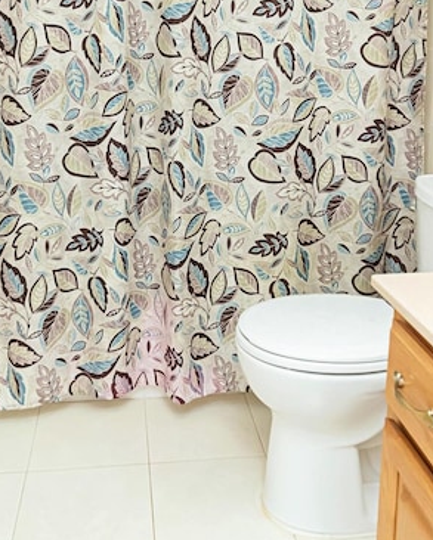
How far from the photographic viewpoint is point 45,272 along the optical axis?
1.95m

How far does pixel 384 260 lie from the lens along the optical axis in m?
2.09

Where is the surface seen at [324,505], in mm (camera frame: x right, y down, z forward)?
(241, 514, 1675)

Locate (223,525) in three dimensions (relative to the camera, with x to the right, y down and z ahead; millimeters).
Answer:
(16, 573, 1719)

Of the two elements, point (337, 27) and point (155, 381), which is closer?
point (337, 27)

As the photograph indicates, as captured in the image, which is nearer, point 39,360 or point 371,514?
point 371,514

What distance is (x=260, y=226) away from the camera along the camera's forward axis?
1.98 meters

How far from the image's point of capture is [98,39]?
1743mm

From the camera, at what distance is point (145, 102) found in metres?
1.85

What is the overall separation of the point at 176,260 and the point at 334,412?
0.64 metres

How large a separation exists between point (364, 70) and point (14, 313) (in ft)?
3.91

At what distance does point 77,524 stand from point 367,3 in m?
1.49

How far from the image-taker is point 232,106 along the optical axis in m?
1.85

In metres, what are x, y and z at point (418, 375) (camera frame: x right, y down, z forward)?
(0.26, 0.13, 0.94)

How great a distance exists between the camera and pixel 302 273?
2.05m

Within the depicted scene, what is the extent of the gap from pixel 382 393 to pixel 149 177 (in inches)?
33.2

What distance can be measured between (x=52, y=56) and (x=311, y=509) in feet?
4.15

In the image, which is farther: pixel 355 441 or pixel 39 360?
pixel 39 360

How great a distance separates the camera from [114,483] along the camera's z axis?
1856 mm

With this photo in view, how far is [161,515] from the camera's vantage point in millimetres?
1748

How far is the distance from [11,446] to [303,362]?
925mm
